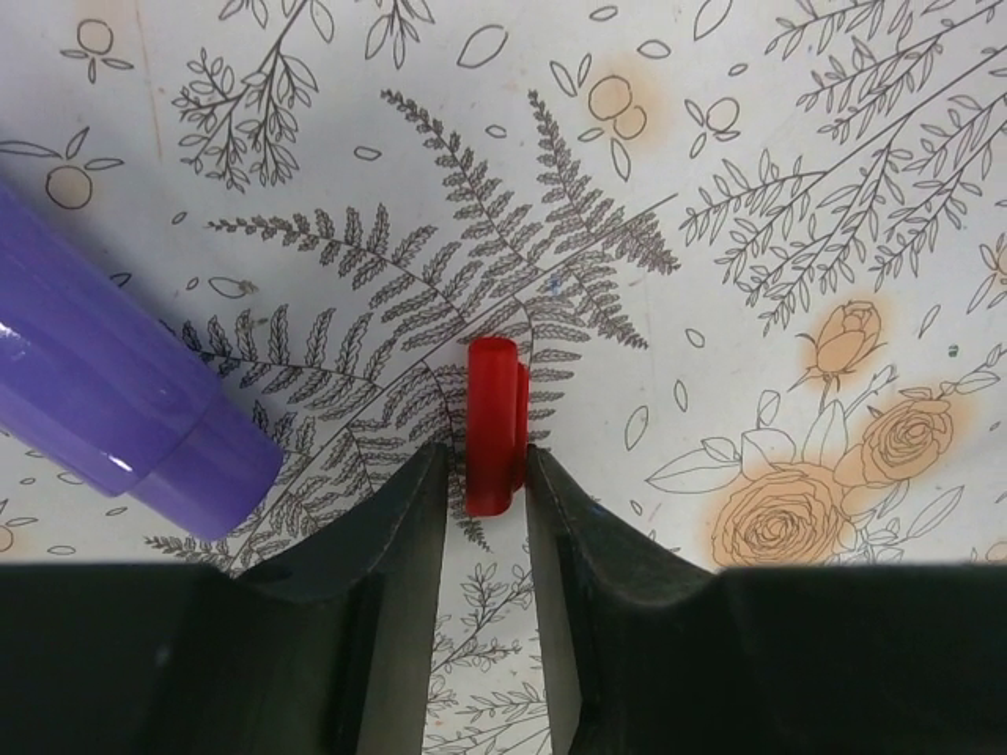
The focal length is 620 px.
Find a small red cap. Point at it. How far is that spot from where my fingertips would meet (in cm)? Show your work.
Where the fingertips would meet: pixel (485, 458), depth ≈ 14.9 cm
Small red cap: pixel (497, 378), depth ≈ 13.4 cm
Forward = object depth − fingertip depth = 13.4 − 14.9 = -1.5 cm
Right of the fingertips ≈ 0.3 cm
Down from the fingertips ≈ -1.9 cm
Straight-line distance = √(forward² + right² + down²) = √((-1.5)² + 0.3² + (-1.9)²) = 2.4 cm
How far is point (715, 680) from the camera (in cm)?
3.2
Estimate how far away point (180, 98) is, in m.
0.113
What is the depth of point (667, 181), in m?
0.129
